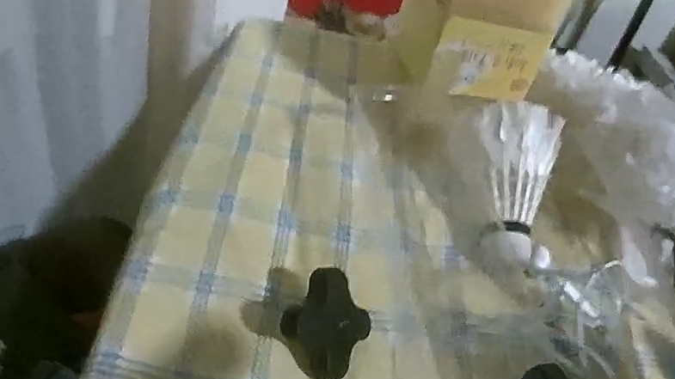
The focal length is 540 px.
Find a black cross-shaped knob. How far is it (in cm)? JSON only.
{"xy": [324, 324], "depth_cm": 20.4}
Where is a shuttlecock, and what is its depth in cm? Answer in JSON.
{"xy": [506, 145], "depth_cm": 25.3}
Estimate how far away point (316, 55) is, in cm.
36.5
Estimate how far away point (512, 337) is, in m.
0.233
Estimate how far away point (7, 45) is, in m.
0.310
